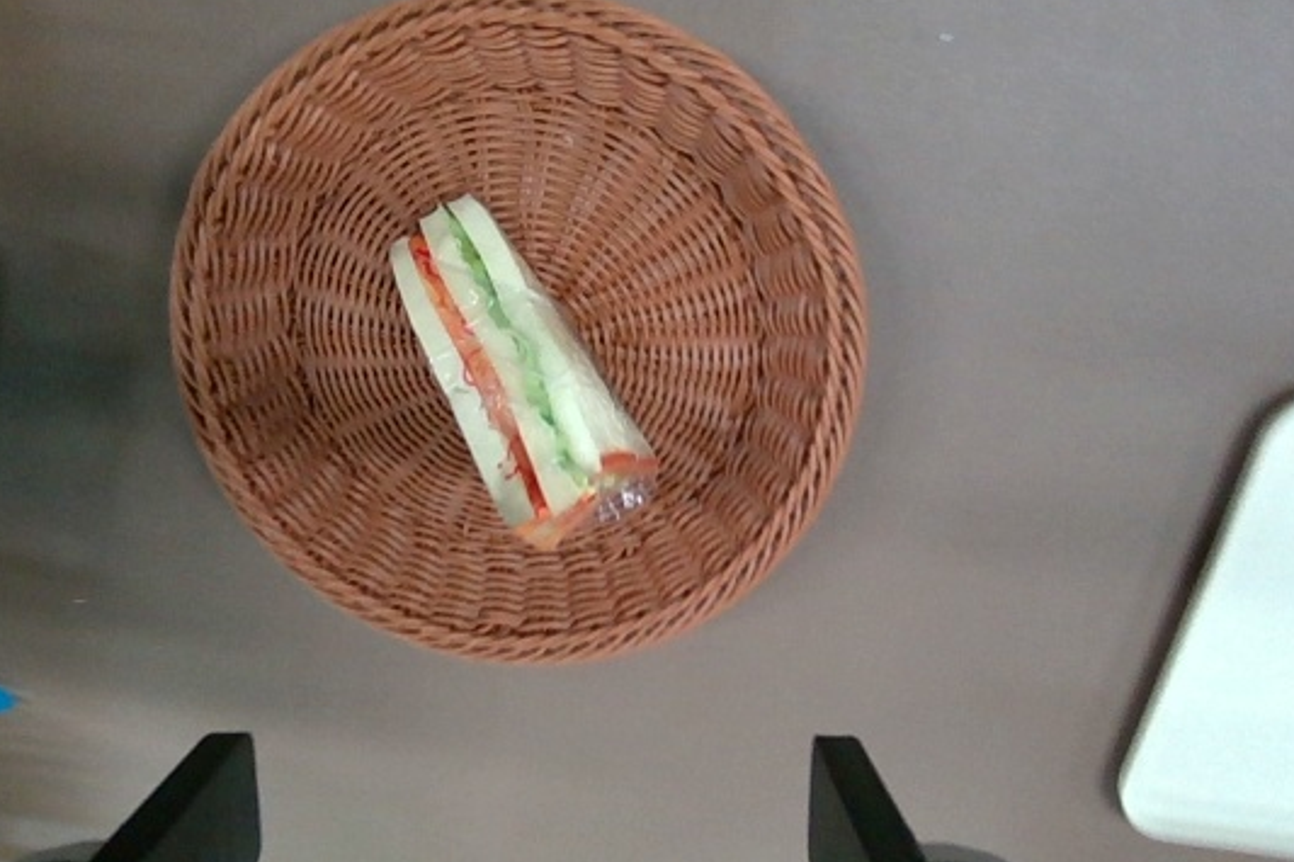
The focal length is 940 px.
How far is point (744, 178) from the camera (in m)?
0.39
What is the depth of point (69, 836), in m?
0.57
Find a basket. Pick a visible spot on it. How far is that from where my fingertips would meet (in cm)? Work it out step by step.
Where the fingertips would meet: at (541, 749), depth: about 16.3 cm
Basket: at (292, 193), depth: about 40.4 cm
Forward = object depth - fingertip depth = 40.4 - 16.3 = 24.1 cm
Right of the fingertips: about -12.5 cm
Down from the fingertips: about -16.2 cm
Straight-line distance = sqrt(forward^2 + right^2 + down^2) = sqrt(24.1^2 + (-12.5)^2 + (-16.2)^2) = 31.6 cm
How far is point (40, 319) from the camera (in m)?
0.46
